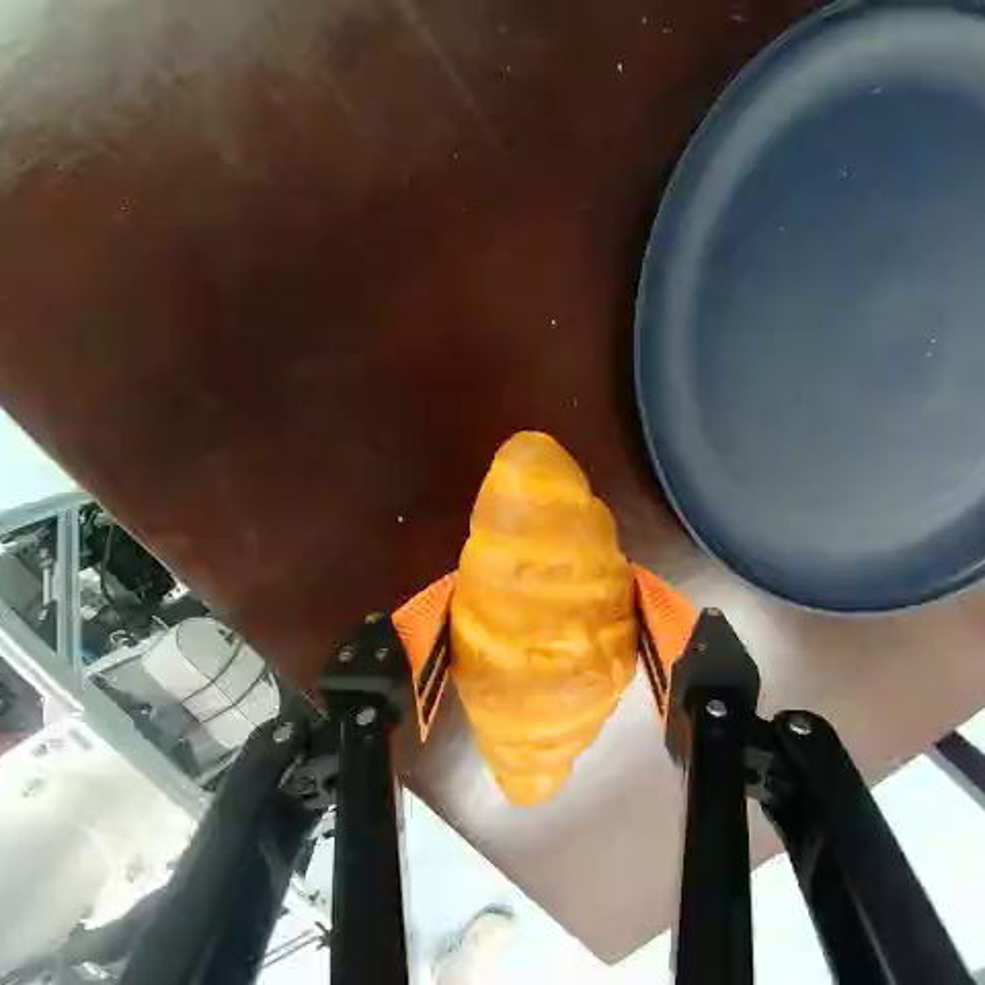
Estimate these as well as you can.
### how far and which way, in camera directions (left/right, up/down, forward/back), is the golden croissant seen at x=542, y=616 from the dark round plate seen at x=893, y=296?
left: 16.0 centimetres / down: 13.1 centimetres / back: 7.0 centimetres

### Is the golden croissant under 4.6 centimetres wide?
nope

